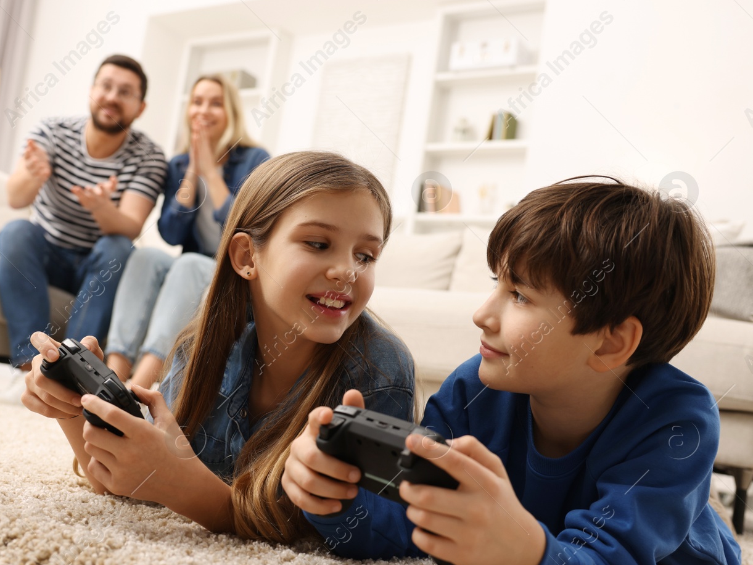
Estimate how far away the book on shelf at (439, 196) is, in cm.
363.3
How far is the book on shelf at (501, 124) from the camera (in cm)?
346.7
